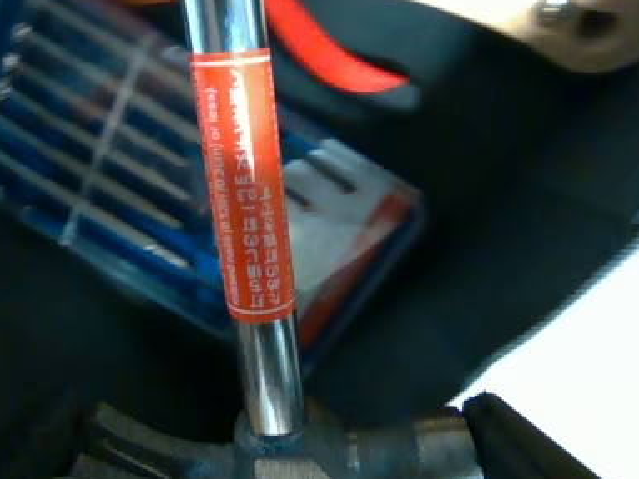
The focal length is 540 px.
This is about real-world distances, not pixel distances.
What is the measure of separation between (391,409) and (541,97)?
0.327 feet

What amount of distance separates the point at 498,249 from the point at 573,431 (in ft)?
0.31

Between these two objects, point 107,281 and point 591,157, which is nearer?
point 591,157

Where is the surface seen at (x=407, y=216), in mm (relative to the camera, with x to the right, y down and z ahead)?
(24, -7, 153)

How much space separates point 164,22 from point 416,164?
0.274 ft

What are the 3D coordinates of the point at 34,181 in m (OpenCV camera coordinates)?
(-0.085, -0.017, 0.155)

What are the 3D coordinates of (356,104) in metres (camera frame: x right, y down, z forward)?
(0.010, -0.039, 0.158)

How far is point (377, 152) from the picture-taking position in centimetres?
16.3

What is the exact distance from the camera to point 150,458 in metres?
0.09

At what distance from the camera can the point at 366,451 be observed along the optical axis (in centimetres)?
8.7

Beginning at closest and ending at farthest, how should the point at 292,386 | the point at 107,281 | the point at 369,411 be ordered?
the point at 292,386, the point at 369,411, the point at 107,281

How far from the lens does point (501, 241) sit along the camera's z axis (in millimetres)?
133

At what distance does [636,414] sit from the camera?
0.614 feet

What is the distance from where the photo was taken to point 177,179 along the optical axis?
0.500 ft

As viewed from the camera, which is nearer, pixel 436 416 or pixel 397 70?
pixel 436 416

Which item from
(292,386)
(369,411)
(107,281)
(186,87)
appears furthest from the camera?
(107,281)

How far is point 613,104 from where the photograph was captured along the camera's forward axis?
5.44 inches

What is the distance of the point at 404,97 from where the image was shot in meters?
0.15

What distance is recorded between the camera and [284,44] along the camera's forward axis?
15.2 cm

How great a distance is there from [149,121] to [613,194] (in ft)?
0.37

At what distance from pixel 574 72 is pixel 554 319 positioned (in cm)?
8.7

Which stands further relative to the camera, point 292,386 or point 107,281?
point 107,281

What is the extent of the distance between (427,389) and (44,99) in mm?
124
